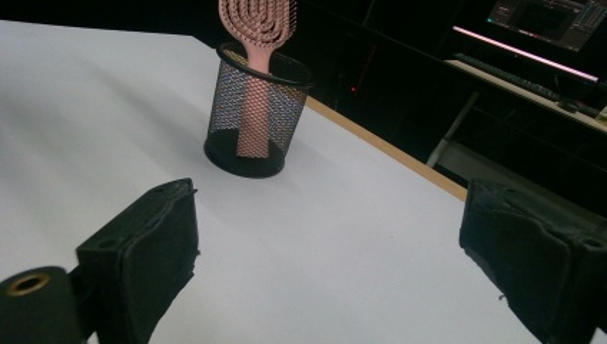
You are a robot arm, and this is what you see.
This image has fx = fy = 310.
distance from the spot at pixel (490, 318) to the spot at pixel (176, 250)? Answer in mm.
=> Best guess: 261 millimetres.
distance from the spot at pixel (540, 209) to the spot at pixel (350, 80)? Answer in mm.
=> Best guess: 1927 millimetres.
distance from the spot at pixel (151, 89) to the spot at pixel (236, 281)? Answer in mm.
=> Best guess: 282 millimetres.
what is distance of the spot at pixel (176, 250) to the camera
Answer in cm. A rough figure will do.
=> The spot at pixel (176, 250) sits about 8 centimetres away.
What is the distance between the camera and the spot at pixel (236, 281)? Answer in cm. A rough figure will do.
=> It's 20 centimetres away.
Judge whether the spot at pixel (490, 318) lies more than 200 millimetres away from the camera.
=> yes
